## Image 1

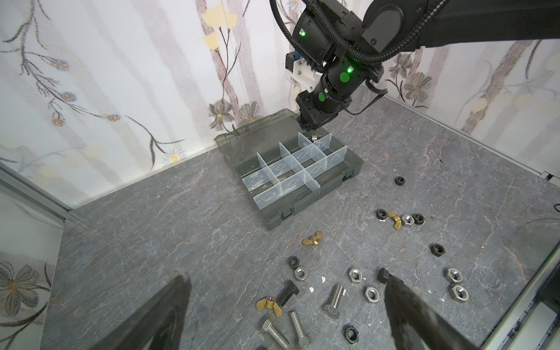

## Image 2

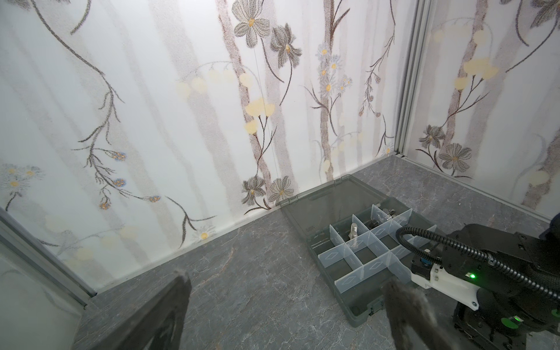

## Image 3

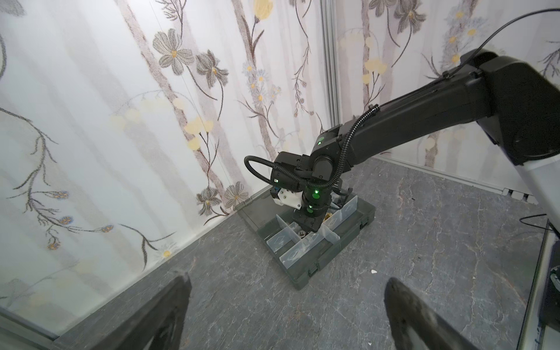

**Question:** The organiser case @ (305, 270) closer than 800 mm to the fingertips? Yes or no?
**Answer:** yes

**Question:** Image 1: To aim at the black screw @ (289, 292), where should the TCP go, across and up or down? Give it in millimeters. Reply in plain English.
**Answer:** About 9 mm right and 264 mm down.

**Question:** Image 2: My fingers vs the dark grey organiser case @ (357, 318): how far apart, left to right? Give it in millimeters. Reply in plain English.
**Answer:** Best guess: 130 mm right.

